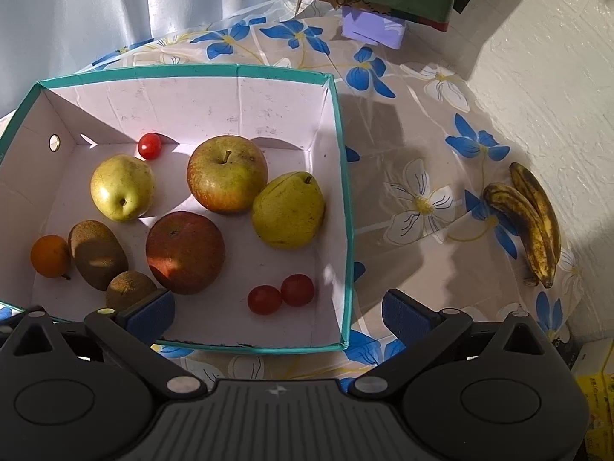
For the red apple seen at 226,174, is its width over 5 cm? yes
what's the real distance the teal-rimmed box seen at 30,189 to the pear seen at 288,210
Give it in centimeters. about 25.8 cm
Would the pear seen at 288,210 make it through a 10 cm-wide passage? yes
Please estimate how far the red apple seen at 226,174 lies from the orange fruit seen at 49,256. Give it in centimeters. about 18.2 cm
